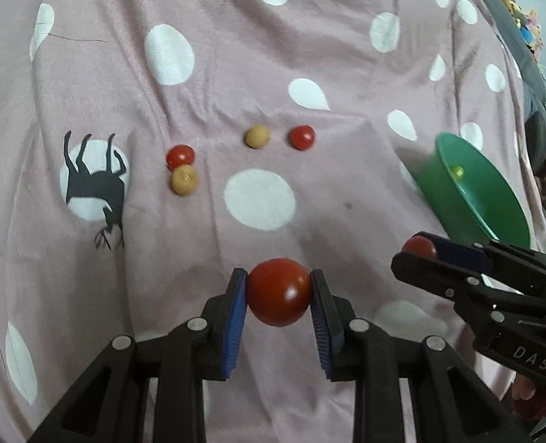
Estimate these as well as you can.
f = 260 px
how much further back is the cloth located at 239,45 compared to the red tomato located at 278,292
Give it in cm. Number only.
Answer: 15.4
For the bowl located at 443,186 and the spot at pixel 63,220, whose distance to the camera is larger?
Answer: bowl located at 443,186
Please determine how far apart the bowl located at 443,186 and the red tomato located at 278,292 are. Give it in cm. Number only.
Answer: 22.3
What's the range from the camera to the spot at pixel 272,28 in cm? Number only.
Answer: 24.7
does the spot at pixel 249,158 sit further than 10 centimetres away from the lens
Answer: Yes
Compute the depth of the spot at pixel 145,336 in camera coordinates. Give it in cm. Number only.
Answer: 12.5
